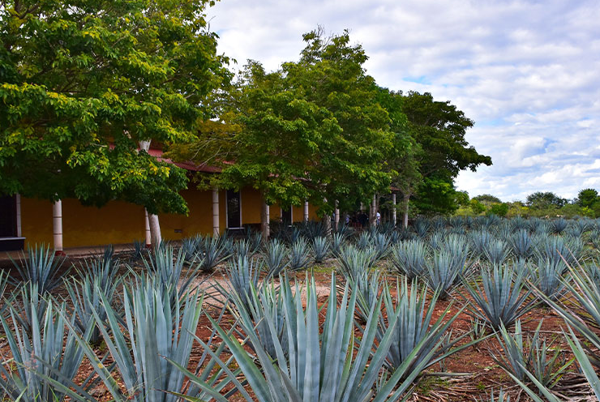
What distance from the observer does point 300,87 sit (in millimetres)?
11580

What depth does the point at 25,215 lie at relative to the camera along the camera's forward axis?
43.2 feet

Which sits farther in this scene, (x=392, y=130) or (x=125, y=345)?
(x=392, y=130)

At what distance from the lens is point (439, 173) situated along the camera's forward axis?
23990 mm

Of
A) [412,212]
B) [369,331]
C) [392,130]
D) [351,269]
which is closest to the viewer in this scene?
[369,331]

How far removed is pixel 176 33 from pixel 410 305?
7.66 meters

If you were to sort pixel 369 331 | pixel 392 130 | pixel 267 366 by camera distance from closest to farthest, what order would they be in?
pixel 267 366
pixel 369 331
pixel 392 130

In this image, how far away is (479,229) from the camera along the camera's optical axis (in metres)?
15.3

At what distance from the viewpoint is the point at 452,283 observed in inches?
245

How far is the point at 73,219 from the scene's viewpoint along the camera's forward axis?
14046 mm

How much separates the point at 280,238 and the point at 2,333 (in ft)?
29.7

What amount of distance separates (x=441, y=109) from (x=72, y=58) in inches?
824

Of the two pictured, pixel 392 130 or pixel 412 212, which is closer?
pixel 392 130

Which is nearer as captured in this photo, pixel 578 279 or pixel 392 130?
pixel 578 279

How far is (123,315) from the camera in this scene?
450 centimetres

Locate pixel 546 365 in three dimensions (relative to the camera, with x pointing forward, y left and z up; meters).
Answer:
(3.14, -1.79, -1.19)

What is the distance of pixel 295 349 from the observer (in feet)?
7.08

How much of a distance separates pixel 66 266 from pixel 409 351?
8919mm

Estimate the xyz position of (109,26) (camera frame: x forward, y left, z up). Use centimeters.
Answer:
(770, 325, 299)

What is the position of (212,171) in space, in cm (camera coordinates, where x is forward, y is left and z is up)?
(1423, 277, 94)

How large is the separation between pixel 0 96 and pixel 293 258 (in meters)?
5.20

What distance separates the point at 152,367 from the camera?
2.12 m

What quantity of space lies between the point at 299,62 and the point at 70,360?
12.7m
